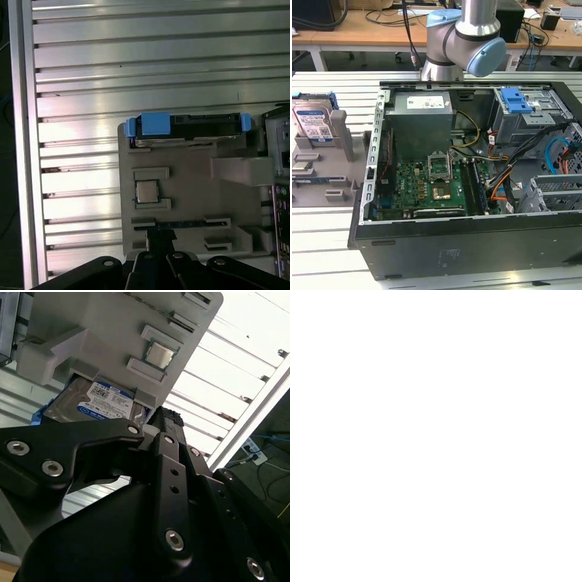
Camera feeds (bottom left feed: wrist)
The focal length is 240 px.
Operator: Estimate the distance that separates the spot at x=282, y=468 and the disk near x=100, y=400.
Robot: 1467 millimeters
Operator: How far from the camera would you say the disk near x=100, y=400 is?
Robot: 298 millimeters
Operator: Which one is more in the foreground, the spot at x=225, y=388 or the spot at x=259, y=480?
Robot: The spot at x=225, y=388
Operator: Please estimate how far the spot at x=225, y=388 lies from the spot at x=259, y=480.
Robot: 1340 millimeters
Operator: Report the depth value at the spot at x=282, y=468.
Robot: 1433 millimeters
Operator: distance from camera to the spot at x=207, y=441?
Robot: 417 millimeters
